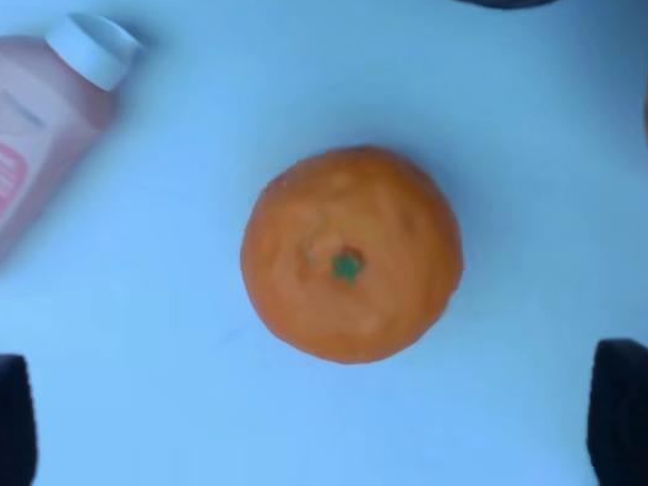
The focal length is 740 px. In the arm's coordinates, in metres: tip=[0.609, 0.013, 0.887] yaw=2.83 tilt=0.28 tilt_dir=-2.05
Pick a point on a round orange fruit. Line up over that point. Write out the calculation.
Round orange fruit: at (350, 254)
Spot straight below the gripper: (283, 258)
Error right in the image ≈ 0.020 m
Error up in the image ≈ 0.002 m
Image right, in the arm's axes = (cos(yaw), sin(yaw)) = (cos(2.83), sin(2.83)) = (-0.952, 0.307)
Image up, in the arm's axes = (-sin(yaw), cos(yaw)) = (-0.307, -0.952)
Move = error right · image right + error up · image up = 0.020 · (-0.952, 0.307) + 0.002 · (-0.307, -0.952) = (-0.020, 0.004) m
Target = tip + move = (0.609, 0.013) + (-0.020, 0.004) = (0.589, 0.017) m
Length of the move = √((-0.020)² + 0.004²) = 0.02040 m
Already lined up (within 0.02 m)? 0.02040 ≥ 0.02, so no
